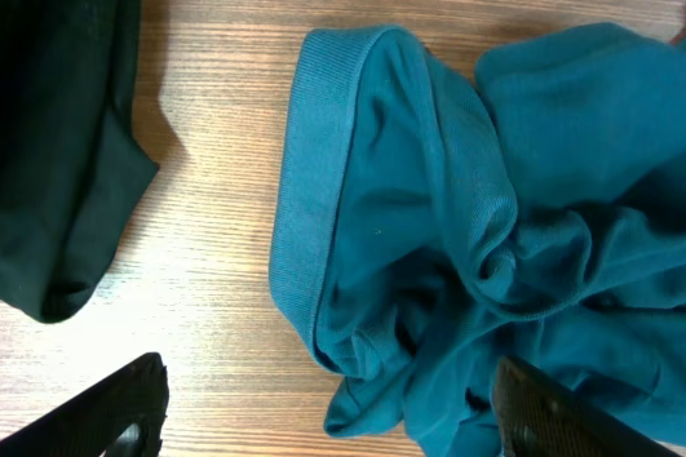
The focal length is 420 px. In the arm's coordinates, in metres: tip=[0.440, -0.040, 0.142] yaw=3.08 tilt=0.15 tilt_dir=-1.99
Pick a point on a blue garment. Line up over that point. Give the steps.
Blue garment: at (579, 178)
Where the gripper would land: (319, 201)
Offset right in the picture ≈ 0.130 m
Offset up in the picture ≈ 0.020 m
Picture right, in the arm's axes = (cos(yaw), sin(yaw)) = (cos(3.08), sin(3.08)) = (-0.998, 0.062)
Picture up, in the arm's axes = (-sin(yaw), cos(yaw)) = (-0.062, -0.998)
Move = offset right × picture right + offset up × picture up = 0.130 × (-0.998, 0.062) + 0.020 × (-0.062, -0.998) = (-0.131, -0.012) m
Goal = tip + move = (0.440, -0.040) + (-0.131, -0.012) = (0.309, -0.052) m
Length of the move = √((-0.131)² + (-0.012)²) = 0.132 m
Lined up before moving (within 0.02 m)? 0.132 ≥ 0.02, so no
